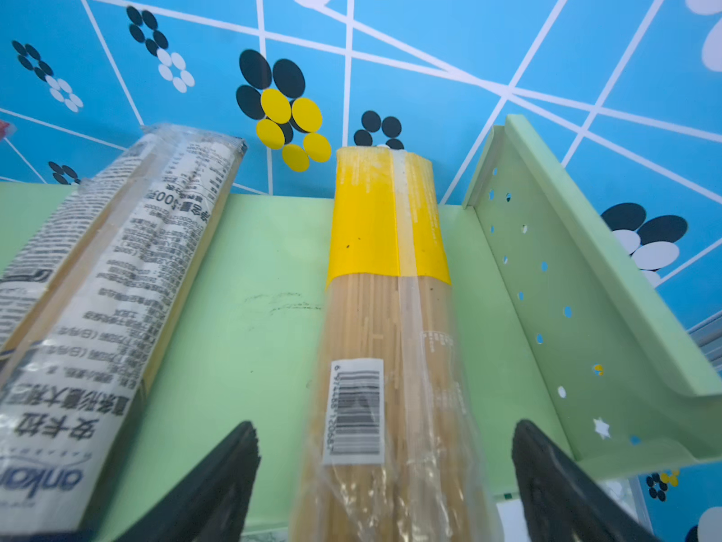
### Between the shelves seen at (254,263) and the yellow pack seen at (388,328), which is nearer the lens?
yellow pack

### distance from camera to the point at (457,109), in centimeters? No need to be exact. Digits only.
28

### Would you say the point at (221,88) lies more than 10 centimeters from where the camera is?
yes

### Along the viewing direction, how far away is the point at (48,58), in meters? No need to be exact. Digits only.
0.35

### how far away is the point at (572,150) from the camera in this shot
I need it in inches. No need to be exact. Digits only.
11

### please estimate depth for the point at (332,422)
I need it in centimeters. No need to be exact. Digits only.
12

